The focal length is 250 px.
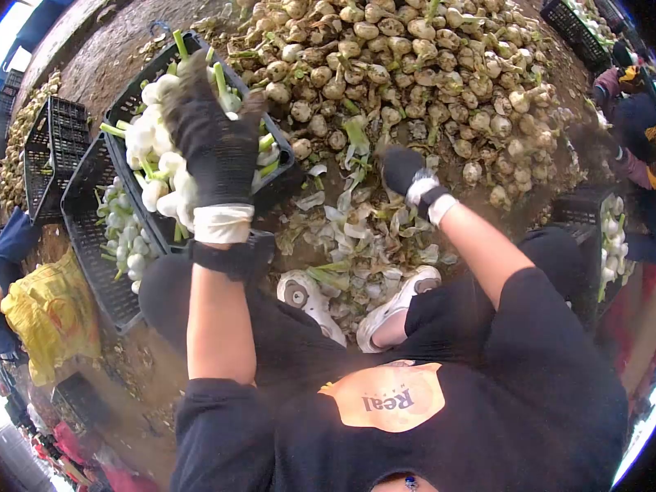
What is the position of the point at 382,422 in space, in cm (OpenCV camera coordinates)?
(5.5, 16.9, 19.6)

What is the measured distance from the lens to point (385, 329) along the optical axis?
565 millimetres

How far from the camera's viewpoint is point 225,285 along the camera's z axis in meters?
0.22

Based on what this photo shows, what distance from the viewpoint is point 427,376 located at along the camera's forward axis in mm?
229

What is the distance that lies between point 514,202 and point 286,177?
2.134 feet

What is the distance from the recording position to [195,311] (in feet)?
0.73

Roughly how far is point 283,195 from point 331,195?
11.7 centimetres

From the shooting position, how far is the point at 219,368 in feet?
0.74

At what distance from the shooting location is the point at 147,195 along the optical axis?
1.209ft

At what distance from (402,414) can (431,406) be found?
0.03 metres

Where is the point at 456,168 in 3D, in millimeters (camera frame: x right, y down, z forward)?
(350, -207, 595)

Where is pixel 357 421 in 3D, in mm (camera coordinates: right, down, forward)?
(30, 163, 192)

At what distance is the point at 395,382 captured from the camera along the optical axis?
0.25m

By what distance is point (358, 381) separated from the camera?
25.3 cm

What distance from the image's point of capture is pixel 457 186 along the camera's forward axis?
2.013 ft
